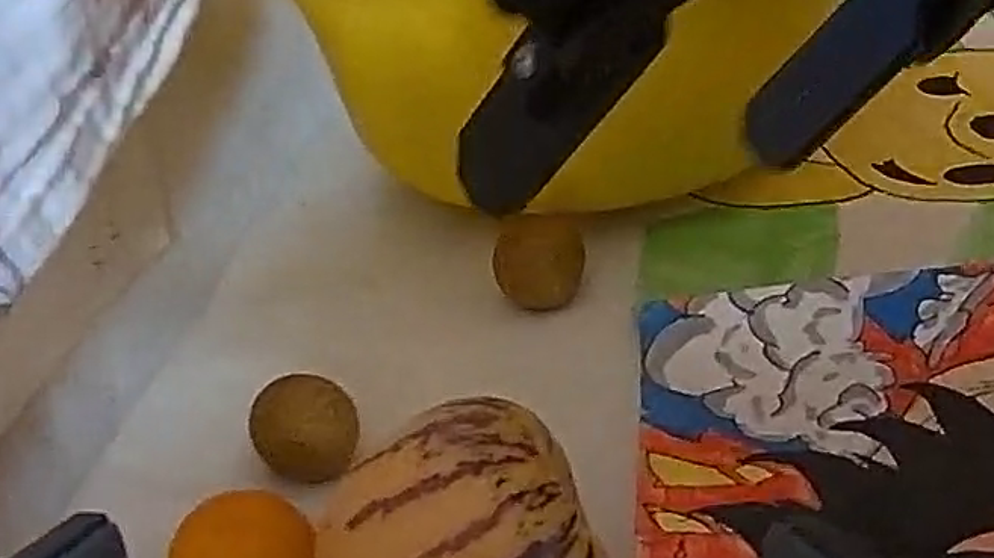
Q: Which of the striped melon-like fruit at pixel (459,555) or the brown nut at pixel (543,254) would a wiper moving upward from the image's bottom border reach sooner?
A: The striped melon-like fruit
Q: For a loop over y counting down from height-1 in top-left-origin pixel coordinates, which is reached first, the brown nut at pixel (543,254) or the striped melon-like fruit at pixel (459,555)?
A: The striped melon-like fruit
